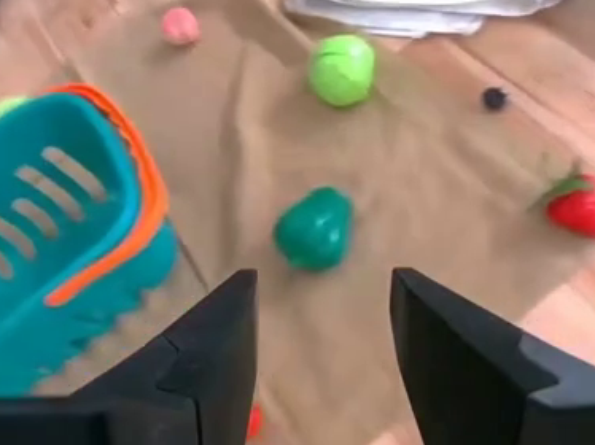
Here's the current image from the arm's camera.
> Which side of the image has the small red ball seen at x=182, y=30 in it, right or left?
Left
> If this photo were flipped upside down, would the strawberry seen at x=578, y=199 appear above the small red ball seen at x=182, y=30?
Yes
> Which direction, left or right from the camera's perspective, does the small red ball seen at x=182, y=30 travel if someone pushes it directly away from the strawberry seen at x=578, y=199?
Left
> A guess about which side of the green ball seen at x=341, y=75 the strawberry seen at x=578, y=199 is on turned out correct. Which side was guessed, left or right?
Right
